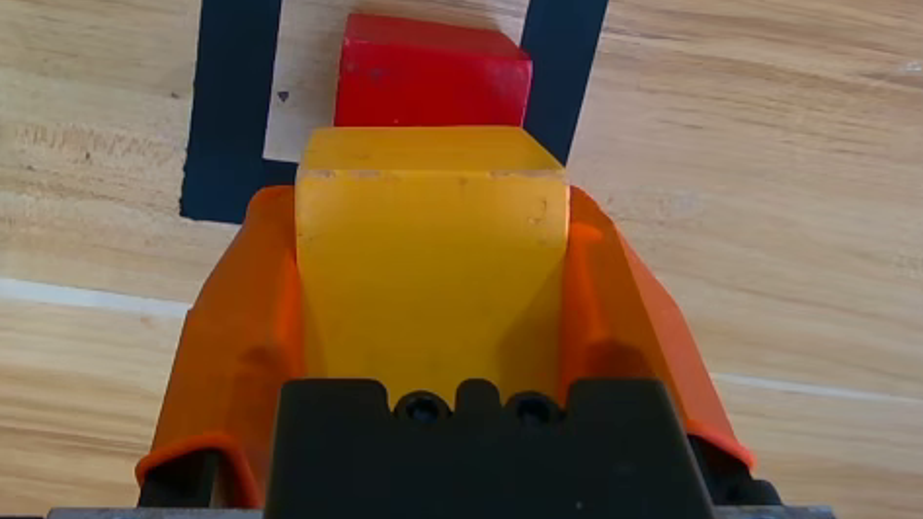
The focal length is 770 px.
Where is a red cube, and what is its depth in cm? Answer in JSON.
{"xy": [434, 69], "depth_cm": 16.0}
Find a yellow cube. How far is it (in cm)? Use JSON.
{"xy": [434, 235], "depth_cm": 12.0}
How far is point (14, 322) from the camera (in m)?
0.220
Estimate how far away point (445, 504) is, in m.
0.070
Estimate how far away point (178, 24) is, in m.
0.195
